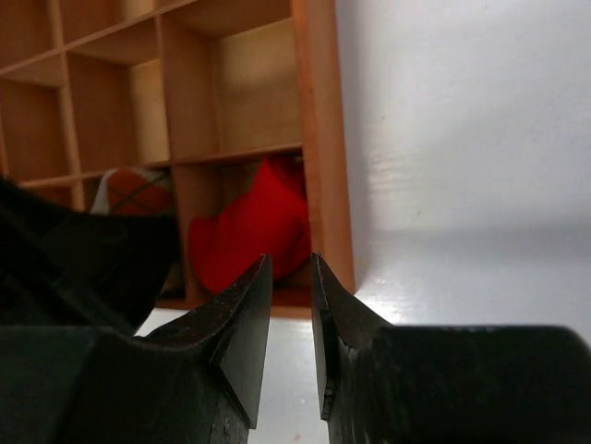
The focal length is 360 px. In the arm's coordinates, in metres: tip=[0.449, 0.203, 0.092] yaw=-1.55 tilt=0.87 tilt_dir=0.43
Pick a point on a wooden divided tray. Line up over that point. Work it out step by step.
Wooden divided tray: at (198, 88)
Spot straight below the gripper: (330, 248)
Offset right in the image ≈ -0.094 m
Offset up in the image ≈ 0.093 m
Image right, in the arm's axes = (cos(yaw), sin(yaw)) = (cos(-1.55), sin(-1.55)) = (0.021, -1.000)
Image up, in the arm's axes = (-sin(yaw), cos(yaw)) = (1.000, 0.021)
Move = offset right * image right + offset up * image up = -0.094 * (0.021, -1.000) + 0.093 * (1.000, 0.021) = (0.091, 0.096) m
Goal = tip + move = (0.449, 0.203) + (0.091, 0.096) = (0.540, 0.299) m
Length of the move = sqrt(0.091^2 + 0.096^2) = 0.132 m
Already lined up (within 0.02 m)? 0.132 >= 0.02, so no
